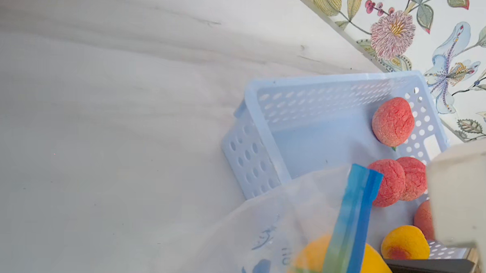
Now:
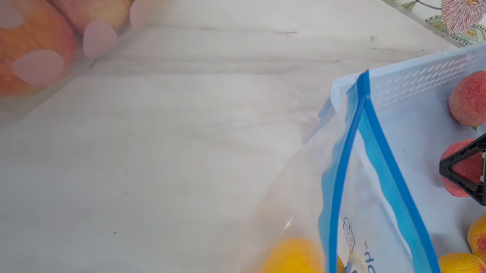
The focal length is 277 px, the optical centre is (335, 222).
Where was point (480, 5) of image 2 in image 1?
[404, 39]
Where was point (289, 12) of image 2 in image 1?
[214, 1]
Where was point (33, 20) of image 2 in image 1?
out of view
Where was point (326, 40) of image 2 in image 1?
[254, 39]
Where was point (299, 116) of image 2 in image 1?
[217, 112]
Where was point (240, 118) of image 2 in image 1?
[144, 104]
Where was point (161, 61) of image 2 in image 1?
[38, 20]
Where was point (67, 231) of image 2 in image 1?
out of view
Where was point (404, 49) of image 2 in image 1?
[334, 64]
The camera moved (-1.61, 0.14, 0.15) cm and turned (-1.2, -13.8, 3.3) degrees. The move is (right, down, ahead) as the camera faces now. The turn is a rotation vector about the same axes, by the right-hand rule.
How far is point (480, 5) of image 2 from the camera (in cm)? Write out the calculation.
In image 1: (404, 39)
Lens distortion: small, but non-square pixels can throw off triangulation
Estimated depth ~ 46.8 cm
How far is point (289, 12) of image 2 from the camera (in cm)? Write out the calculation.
In image 1: (214, 1)
Lens distortion: small, but non-square pixels can throw off triangulation
Estimated depth ~ 30.8 cm
